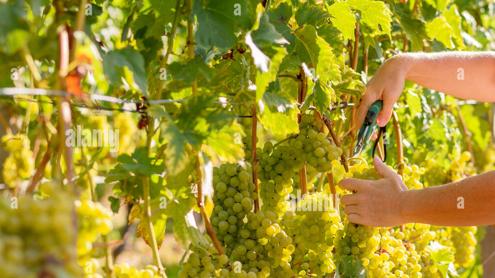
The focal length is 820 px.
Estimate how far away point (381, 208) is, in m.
1.439
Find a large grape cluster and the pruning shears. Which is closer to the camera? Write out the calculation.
Large grape cluster: pixel (223, 273), depth ≈ 135.4 cm
Pruning shears: pixel (370, 129), depth ≈ 162.1 cm
Comparison: 135.4 < 162.1
Closer to the camera: large grape cluster
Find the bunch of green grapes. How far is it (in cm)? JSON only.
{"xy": [359, 233], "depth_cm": 150.7}
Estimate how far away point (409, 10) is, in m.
1.955
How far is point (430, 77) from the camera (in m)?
1.722
